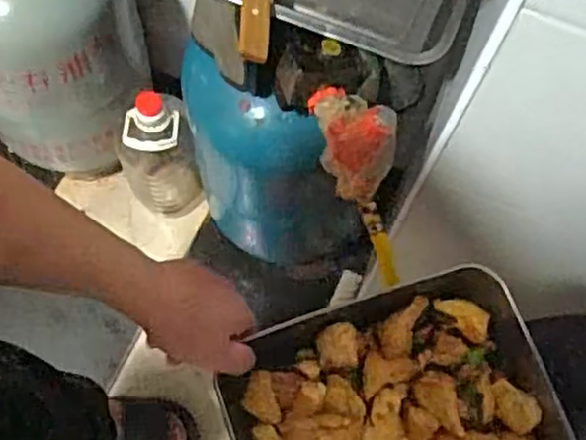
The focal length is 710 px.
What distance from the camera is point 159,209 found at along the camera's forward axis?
1.391 meters

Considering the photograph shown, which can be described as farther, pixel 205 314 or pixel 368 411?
pixel 368 411

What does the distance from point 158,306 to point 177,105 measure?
798 millimetres

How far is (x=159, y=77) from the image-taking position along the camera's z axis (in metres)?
1.205

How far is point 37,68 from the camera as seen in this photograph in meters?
1.063

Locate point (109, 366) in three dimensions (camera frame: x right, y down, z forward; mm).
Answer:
(-339, 271, 1300)

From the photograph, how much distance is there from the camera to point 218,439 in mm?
1220

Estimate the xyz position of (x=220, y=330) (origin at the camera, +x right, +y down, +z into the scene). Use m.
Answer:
(-0.054, 0.084, 0.534)

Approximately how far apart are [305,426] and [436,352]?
125mm

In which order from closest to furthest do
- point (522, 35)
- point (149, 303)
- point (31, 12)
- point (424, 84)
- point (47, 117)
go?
point (149, 303) < point (522, 35) < point (424, 84) < point (31, 12) < point (47, 117)

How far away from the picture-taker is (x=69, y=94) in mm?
1136

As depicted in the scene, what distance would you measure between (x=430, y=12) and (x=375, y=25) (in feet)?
0.207

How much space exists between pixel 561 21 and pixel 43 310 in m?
1.045

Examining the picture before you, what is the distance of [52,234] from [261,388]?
22.0 centimetres

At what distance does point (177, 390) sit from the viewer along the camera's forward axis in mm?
1263

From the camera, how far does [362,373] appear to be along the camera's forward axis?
1.922 feet

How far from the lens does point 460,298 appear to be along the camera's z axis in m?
0.604

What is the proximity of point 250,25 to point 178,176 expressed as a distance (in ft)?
2.169

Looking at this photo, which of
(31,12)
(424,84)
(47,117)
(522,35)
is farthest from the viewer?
(47,117)

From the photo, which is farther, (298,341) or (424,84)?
(424,84)

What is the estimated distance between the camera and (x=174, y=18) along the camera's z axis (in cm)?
112.9

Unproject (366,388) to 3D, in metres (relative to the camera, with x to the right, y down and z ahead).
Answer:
(0.061, 0.139, 0.581)

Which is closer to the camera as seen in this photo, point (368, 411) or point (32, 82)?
point (368, 411)
